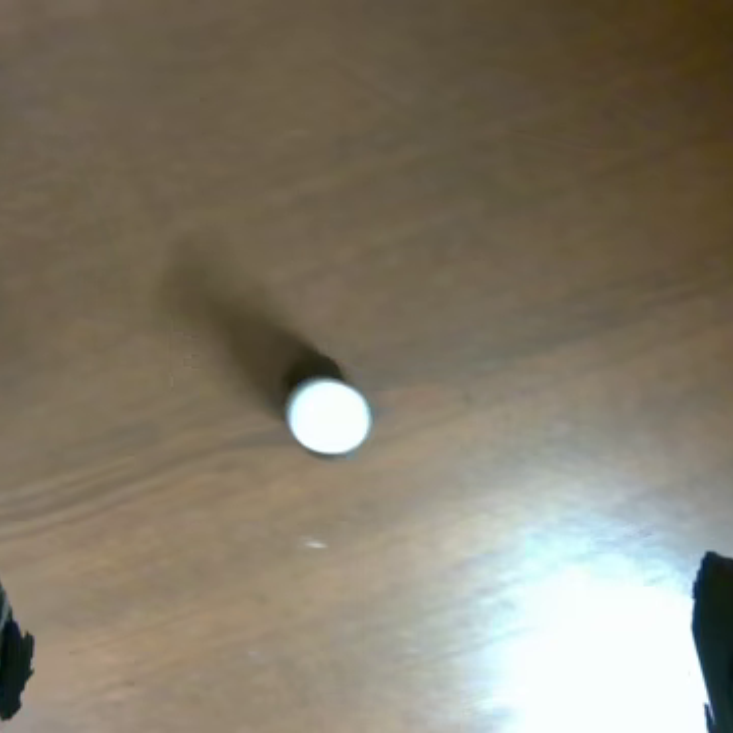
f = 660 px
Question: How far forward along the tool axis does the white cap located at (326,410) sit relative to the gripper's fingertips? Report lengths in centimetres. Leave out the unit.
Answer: 16.4

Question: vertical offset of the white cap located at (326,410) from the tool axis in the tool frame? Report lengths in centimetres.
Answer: down: 5.7

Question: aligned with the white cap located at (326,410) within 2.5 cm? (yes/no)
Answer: no

